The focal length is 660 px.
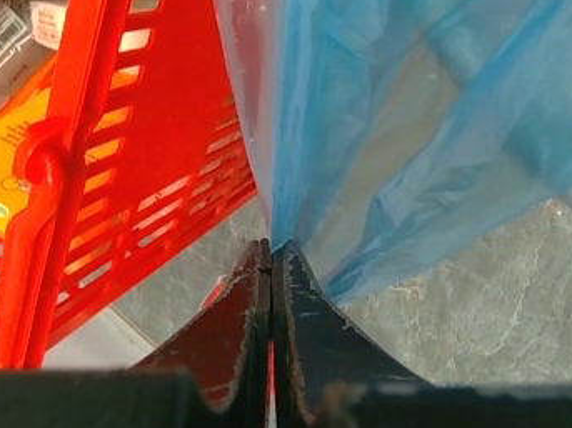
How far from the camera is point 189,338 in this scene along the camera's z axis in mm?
90

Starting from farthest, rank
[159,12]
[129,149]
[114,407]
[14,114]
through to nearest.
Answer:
1. [14,114]
2. [129,149]
3. [159,12]
4. [114,407]

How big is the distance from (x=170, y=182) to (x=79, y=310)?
0.077 metres

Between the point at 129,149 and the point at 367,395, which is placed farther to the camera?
the point at 129,149

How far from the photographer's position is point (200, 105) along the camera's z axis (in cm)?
31.0

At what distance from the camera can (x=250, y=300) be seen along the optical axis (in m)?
0.107

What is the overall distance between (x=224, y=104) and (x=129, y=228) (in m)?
0.079

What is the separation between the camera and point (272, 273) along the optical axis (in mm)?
124

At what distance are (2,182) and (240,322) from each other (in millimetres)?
253

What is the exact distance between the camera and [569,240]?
1.213 ft

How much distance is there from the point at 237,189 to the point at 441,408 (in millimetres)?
390

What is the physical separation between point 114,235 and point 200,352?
0.238 metres

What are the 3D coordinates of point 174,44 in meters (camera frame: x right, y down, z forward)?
(-0.045, -0.068, 0.258)

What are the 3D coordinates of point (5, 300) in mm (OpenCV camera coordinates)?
(-107, 33, 251)

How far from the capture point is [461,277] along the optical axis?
413 mm

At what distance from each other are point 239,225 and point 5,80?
0.631ft

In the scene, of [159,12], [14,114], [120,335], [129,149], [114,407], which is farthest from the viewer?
[120,335]

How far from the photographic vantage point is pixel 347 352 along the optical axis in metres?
0.086

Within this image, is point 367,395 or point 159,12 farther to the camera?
point 159,12

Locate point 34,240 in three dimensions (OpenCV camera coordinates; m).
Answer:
(-0.091, 0.010, 0.236)

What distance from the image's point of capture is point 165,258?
0.384 m

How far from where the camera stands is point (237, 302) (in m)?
0.105

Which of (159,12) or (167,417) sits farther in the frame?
(159,12)
